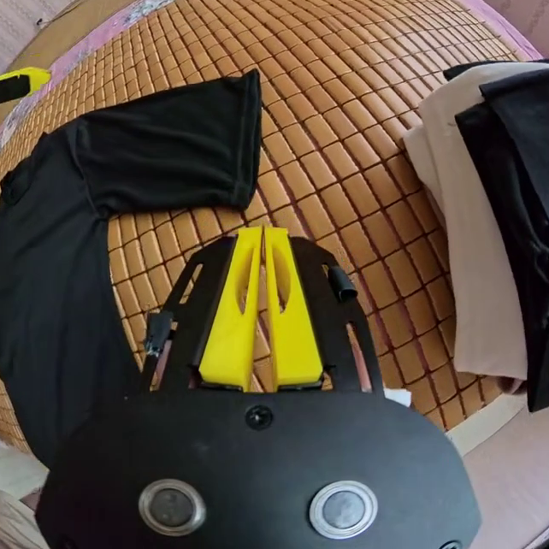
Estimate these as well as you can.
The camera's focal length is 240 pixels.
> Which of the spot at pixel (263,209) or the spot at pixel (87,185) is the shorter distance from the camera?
The spot at pixel (263,209).
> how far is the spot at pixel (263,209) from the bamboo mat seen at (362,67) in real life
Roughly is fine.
19 centimetres.
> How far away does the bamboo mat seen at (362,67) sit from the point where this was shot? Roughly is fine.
19 centimetres.
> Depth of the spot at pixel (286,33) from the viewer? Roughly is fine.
20 centimetres.
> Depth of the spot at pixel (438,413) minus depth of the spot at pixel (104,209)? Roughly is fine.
-6 centimetres.
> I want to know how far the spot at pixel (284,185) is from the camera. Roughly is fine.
20 centimetres.
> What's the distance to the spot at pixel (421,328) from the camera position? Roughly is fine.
18 centimetres.
